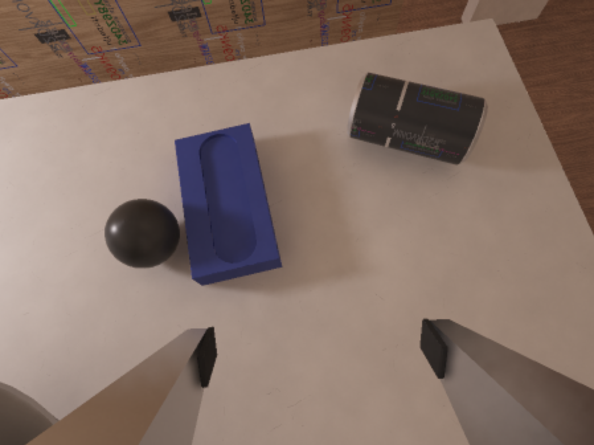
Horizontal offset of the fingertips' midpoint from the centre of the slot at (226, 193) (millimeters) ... 174
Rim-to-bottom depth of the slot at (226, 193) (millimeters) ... 5
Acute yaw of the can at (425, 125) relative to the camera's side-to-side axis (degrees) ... 19
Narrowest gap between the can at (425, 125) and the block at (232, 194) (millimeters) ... 97
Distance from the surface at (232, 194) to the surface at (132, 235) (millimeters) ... 101
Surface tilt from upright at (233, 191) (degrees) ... 90
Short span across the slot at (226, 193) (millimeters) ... 41
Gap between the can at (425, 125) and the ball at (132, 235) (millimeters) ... 196
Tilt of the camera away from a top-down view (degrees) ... 22
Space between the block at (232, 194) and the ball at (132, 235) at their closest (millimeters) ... 6
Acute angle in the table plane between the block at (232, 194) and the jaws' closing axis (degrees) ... 79
